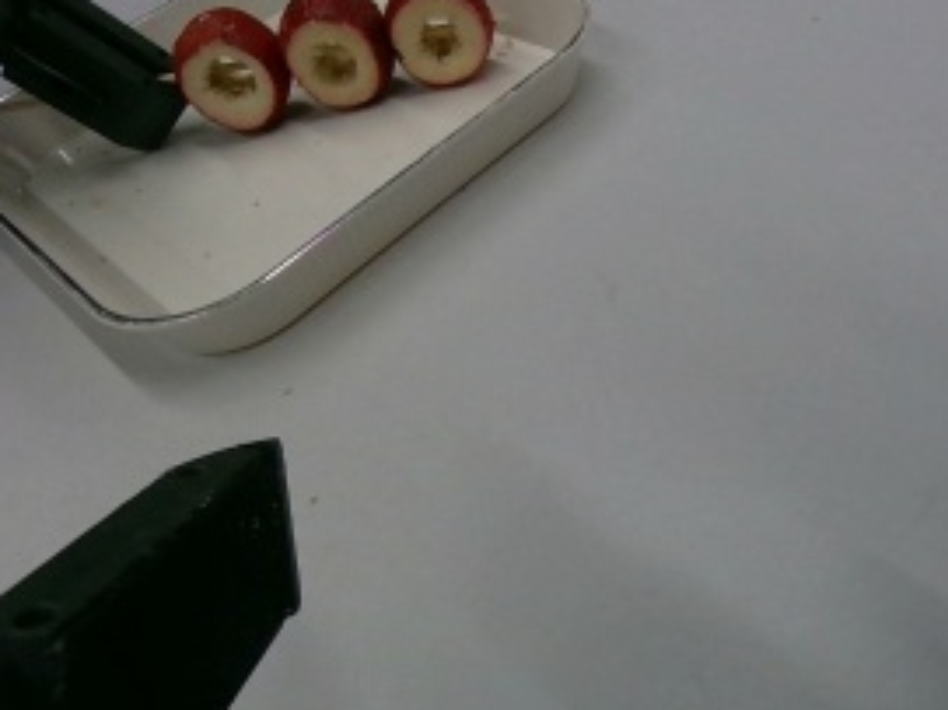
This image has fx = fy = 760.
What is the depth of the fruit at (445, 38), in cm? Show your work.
Physical size ≈ 2.6 cm
Edges: (393, 38), (491, 38)
Size in pixels = 491 - 393 = 98 px
Depth = focal length * physical size / size in pixels = 760 * 2.6 / 98 = 20.2 cm
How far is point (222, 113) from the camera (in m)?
0.21
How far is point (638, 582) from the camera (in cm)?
12.6
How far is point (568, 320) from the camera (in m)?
0.16
